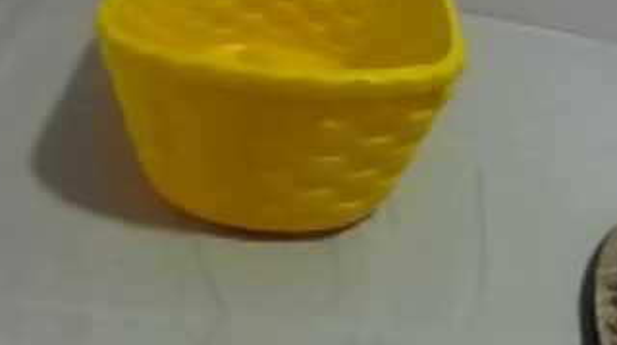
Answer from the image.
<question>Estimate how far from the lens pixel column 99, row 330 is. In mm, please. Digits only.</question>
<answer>345</answer>
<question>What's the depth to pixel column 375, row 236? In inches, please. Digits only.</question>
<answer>17.0</answer>
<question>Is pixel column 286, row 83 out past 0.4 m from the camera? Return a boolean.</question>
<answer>False</answer>
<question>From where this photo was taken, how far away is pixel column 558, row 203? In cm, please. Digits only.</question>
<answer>47.9</answer>
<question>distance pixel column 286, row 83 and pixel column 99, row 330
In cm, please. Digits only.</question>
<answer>14.7</answer>
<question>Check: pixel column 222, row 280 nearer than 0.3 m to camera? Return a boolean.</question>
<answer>False</answer>
